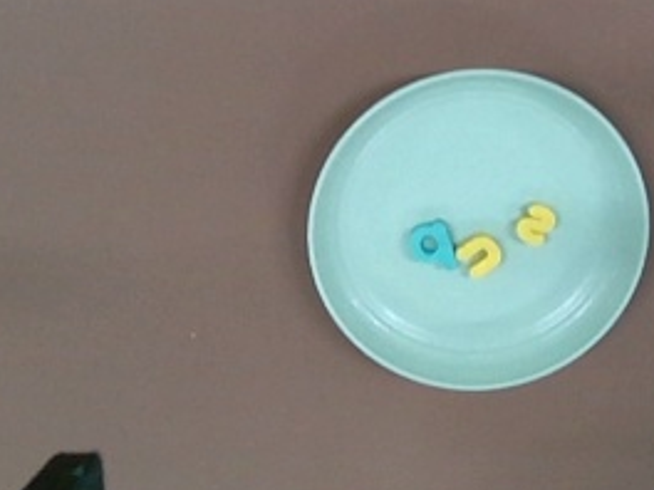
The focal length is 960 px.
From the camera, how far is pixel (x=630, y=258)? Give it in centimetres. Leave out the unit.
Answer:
55.5
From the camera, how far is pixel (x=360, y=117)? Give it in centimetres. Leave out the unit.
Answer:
55.8
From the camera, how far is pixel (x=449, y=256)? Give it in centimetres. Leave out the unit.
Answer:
57.7
